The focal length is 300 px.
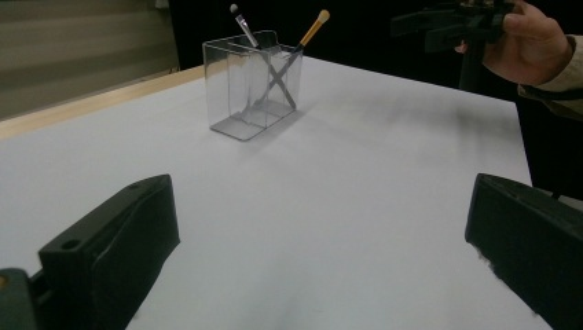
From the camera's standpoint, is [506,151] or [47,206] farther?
[506,151]

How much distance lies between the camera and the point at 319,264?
0.215m

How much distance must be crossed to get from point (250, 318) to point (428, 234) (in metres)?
0.160

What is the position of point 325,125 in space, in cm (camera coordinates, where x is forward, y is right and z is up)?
(40.5, 4.5, 5.4)

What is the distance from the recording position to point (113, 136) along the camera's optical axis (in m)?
0.335

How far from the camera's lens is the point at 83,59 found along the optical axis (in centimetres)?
134.7

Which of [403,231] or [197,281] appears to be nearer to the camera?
[197,281]

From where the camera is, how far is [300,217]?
25.3 cm

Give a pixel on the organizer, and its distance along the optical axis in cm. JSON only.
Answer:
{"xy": [250, 90], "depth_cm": 32.1}

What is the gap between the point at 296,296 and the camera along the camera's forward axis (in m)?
0.193

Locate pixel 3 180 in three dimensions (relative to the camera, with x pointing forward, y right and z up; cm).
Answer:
(25.9, -25.2, -1.4)

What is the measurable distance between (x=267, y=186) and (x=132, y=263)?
21.6 cm

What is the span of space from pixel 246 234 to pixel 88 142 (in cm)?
22.1

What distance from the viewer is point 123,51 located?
148.6 centimetres

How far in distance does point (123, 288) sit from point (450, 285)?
21.5 cm

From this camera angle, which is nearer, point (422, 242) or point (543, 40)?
point (422, 242)

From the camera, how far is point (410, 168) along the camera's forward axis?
0.335 meters

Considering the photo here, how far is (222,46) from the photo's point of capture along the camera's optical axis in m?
0.337
